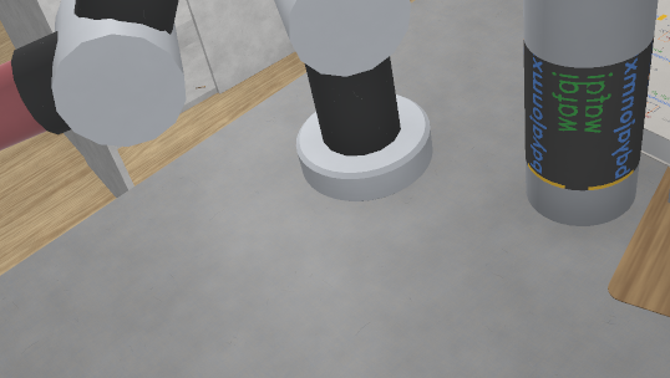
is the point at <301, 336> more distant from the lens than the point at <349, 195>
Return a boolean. false
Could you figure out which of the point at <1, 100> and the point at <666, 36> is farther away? the point at <666, 36>
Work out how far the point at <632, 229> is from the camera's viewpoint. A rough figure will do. 25 inches
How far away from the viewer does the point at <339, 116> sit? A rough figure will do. 27 inches
